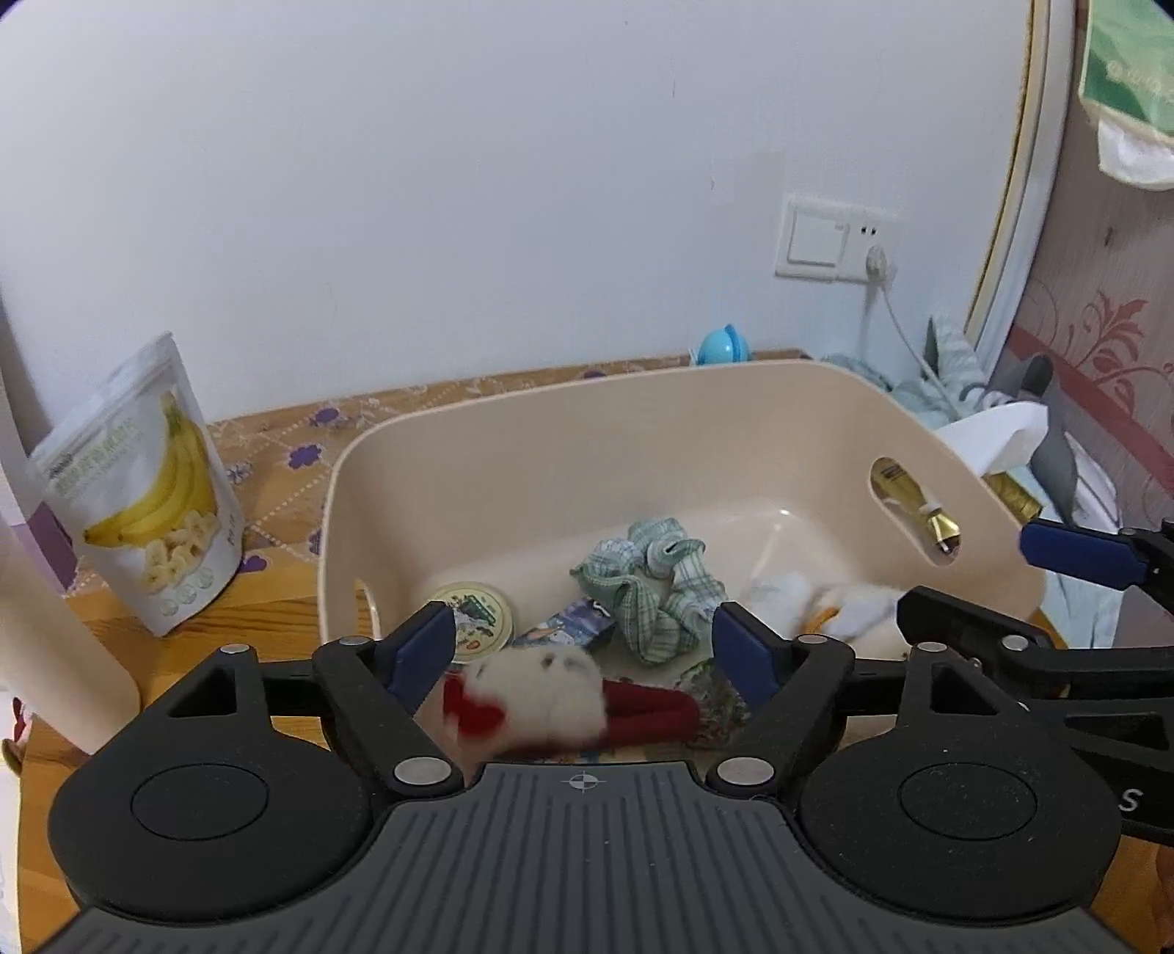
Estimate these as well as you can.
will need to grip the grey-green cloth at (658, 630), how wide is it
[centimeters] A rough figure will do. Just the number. 6
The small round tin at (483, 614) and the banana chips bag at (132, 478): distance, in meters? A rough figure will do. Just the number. 0.22
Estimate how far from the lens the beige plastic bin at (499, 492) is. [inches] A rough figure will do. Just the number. 11
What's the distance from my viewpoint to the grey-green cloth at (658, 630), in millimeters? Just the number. 275
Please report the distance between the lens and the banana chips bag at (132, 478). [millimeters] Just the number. 232
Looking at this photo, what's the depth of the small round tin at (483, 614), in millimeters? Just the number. 278
